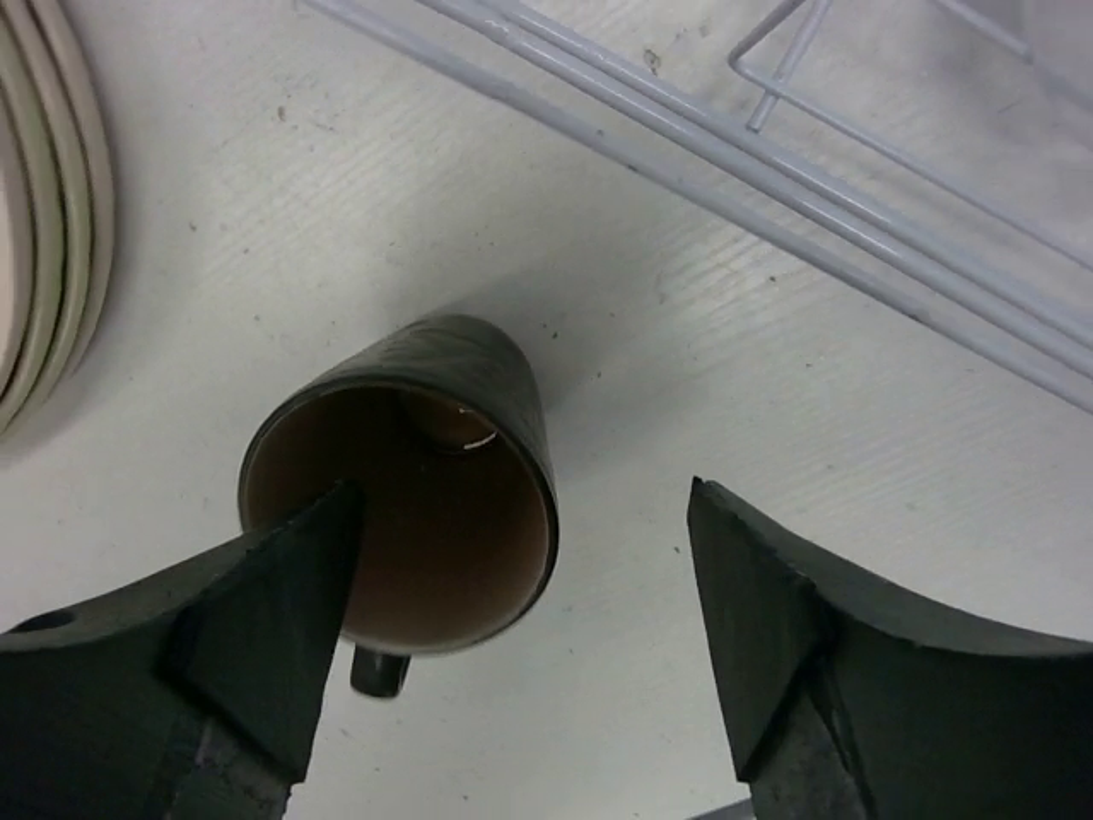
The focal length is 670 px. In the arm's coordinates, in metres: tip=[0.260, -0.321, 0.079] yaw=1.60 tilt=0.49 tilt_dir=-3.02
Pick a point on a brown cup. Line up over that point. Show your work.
Brown cup: at (427, 419)
Spot straight below the gripper: (521, 522)
Offset right in the image ≈ -0.035 m
Offset up in the image ≈ 0.000 m
Image right, in the arm's axes = (cos(yaw), sin(yaw)) = (cos(1.60), sin(1.60)) = (-0.029, 1.000)
Image up, in the arm's axes = (-sin(yaw), cos(yaw)) = (-1.000, -0.029)
Move = offset right * image right + offset up * image up = -0.035 * (-0.029, 1.000) + 0.000 * (-1.000, -0.029) = (0.001, -0.035) m
Goal = tip + move = (0.260, -0.321) + (0.001, -0.035) = (0.261, -0.356) m
Length of the move = sqrt(0.001^2 + (-0.035)^2) = 0.035 m
Lined up before the move (within 0.02 m)? 0.035 >= 0.02, so no
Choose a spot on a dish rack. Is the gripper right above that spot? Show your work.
Dish rack: at (1052, 357)
Spot straight below the gripper: (521, 522)
Offset right in the image ≈ 0.155 m
Offset up in the image ≈ 0.024 m
Image right, in the arm's axes = (cos(yaw), sin(yaw)) = (cos(1.60), sin(1.60)) = (-0.029, 1.000)
Image up, in the arm's axes = (-sin(yaw), cos(yaw)) = (-1.000, -0.029)
Move = offset right * image right + offset up * image up = 0.155 * (-0.029, 1.000) + 0.024 * (-1.000, -0.029) = (-0.028, 0.154) m
Goal = tip + move = (0.260, -0.321) + (-0.028, 0.154) = (0.232, -0.167) m
Length of the move = sqrt((-0.028)^2 + 0.154^2) = 0.157 m
Lined up (within 0.02 m)? 0.157 >= 0.02, so no
